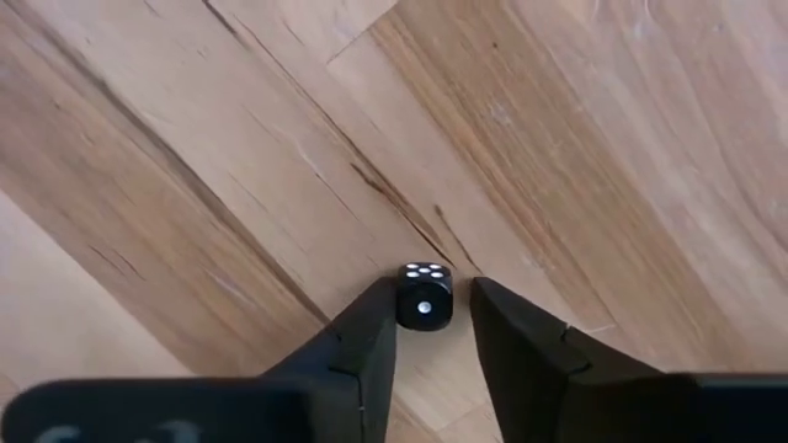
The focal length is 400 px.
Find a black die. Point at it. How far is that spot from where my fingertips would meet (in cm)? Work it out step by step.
Where the fingertips would meet: at (440, 288), depth ~ 10.9 cm
Black die: at (425, 293), depth ~ 9.4 cm
Ahead = object depth - fingertip depth = 9.4 - 10.9 = -1.5 cm
Right of the fingertips ~ -0.5 cm
Down from the fingertips ~ -0.1 cm
Total distance = sqrt(ahead**2 + right**2 + down**2) = sqrt((-1.5)**2 + (-0.5)**2 + (-0.1)**2) = 1.6 cm
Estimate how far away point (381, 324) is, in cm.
7.6
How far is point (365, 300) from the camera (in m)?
0.087
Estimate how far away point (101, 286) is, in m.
0.108
